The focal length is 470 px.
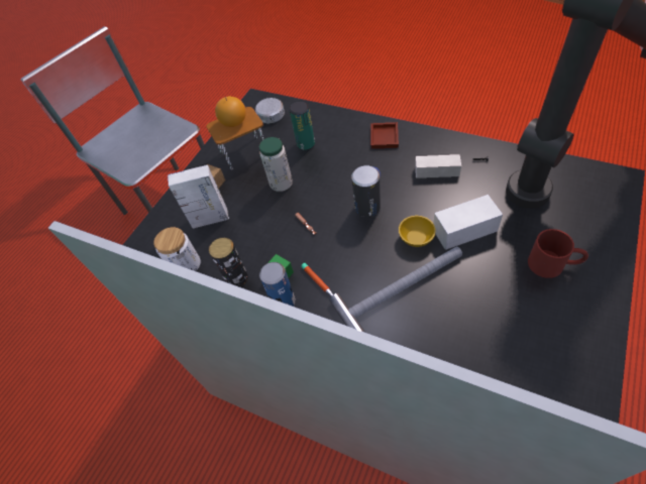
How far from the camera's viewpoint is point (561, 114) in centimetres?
94.2

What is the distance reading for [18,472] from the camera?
6.085 ft

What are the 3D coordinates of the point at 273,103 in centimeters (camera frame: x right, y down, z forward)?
(-15.1, -42.2, 144.2)

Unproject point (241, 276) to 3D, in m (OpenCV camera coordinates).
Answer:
(-0.186, 0.080, 1.089)

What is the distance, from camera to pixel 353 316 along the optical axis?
1.011 metres

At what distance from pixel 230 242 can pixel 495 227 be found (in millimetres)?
609

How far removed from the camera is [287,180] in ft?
4.097

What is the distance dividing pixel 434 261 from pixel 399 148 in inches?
15.79

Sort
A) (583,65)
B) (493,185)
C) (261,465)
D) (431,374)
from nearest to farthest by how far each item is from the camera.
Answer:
(431,374)
(583,65)
(493,185)
(261,465)

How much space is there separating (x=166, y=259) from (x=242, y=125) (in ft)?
1.416

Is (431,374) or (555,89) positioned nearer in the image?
(431,374)

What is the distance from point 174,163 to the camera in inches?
106.05

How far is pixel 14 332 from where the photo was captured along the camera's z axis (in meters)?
2.229

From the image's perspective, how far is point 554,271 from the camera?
1009 millimetres

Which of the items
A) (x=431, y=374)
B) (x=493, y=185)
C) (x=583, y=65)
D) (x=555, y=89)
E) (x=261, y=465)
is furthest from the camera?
(x=261, y=465)

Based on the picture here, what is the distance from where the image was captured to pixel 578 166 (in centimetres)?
120.3

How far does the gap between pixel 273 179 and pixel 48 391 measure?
1.524 meters

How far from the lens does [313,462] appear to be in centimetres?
174.1

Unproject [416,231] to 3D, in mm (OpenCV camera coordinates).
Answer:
(227, -26, 1141)

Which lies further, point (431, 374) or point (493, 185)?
point (493, 185)

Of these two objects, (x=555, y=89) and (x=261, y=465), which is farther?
(x=261, y=465)

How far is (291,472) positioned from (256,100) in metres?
1.316

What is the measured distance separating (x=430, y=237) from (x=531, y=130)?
32.1cm
